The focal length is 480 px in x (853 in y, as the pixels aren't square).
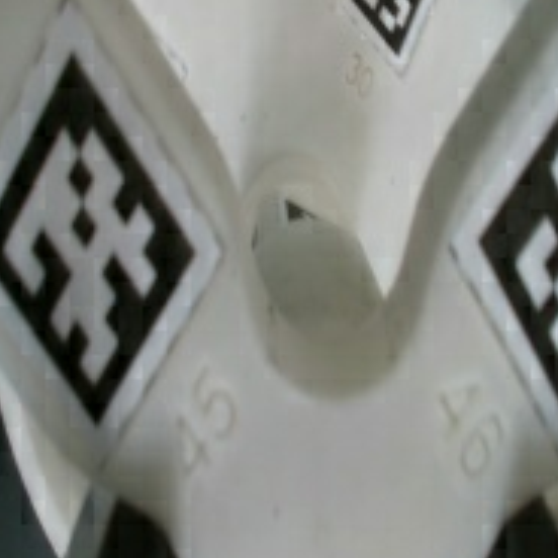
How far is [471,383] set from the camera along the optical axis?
6.4cm

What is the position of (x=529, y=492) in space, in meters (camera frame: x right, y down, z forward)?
(0.035, 0.017, 0.068)

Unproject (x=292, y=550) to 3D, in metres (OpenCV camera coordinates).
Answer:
(0.002, 0.022, 0.070)

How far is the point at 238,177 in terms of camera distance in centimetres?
16.4

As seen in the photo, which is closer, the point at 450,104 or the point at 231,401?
the point at 231,401

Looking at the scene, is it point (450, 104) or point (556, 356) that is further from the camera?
point (450, 104)

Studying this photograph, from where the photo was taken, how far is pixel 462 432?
0.214ft

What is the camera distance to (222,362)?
63 mm

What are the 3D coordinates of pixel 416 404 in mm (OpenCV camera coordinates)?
(19, 10, 65)

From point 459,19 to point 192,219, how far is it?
0.425 feet

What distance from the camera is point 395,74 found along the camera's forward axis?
0.526 ft

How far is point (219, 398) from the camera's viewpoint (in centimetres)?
6.5

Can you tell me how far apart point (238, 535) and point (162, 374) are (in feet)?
0.06

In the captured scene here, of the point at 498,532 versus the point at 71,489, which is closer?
the point at 498,532

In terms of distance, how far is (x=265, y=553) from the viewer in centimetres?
7.0

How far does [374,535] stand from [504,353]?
2.3 centimetres

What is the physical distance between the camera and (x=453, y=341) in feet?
0.20

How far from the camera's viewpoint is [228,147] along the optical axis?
0.16 meters

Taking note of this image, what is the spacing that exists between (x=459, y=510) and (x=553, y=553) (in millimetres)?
13

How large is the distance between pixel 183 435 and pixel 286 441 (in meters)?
0.01
